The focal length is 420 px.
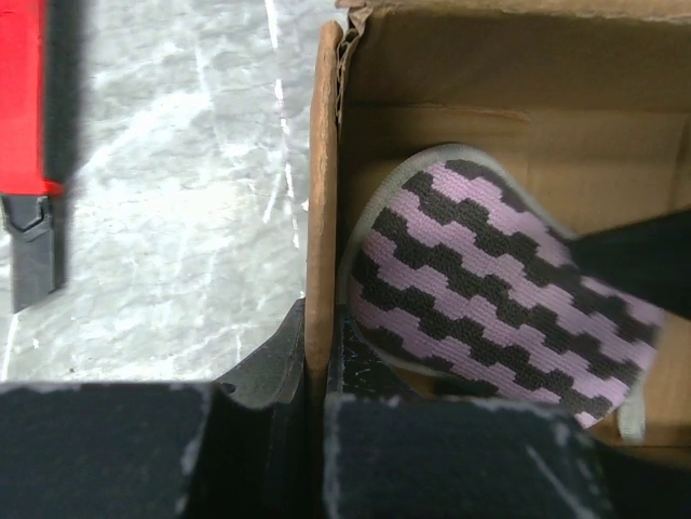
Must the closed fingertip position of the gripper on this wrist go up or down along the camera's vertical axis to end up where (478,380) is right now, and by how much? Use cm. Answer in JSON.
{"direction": "down", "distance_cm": 3.2}

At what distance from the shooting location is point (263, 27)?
0.655 ft

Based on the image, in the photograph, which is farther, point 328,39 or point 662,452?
point 662,452

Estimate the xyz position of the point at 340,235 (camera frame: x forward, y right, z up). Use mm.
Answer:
(175, -1, 11)

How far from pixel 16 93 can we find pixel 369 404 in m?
0.209

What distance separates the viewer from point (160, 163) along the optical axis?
19.7 cm

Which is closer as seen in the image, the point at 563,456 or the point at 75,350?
the point at 563,456

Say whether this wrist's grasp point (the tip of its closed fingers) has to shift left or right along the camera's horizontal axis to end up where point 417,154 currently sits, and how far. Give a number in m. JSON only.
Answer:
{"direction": "right", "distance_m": 0.035}

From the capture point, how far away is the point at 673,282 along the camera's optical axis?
140 mm

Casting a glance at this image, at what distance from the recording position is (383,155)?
0.575ft

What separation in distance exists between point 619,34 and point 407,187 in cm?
7.7

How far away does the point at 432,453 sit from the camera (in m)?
0.031

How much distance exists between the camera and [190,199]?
19.9 cm

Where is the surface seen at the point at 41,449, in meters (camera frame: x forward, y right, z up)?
(0.031, -0.022, -0.014)

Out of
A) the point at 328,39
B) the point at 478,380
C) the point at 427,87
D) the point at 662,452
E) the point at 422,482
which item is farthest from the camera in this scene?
the point at 662,452

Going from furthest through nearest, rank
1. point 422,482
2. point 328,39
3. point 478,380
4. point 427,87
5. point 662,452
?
point 662,452 → point 478,380 → point 427,87 → point 328,39 → point 422,482

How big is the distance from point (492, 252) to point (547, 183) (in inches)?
1.77

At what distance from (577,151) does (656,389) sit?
0.393 feet

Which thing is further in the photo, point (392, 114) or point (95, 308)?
point (95, 308)

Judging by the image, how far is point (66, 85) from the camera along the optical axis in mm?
185

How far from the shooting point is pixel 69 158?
19.2 cm

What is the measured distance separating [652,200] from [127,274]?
24.0cm

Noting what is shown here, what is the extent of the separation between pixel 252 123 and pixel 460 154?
99mm

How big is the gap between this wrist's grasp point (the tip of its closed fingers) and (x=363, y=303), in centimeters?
2.3

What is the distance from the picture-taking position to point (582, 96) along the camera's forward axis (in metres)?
0.161

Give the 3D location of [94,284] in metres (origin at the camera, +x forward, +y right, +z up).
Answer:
(0.196, -0.116, -0.011)

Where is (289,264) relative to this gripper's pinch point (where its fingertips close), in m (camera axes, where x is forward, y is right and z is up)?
(0.057, -0.020, 0.017)
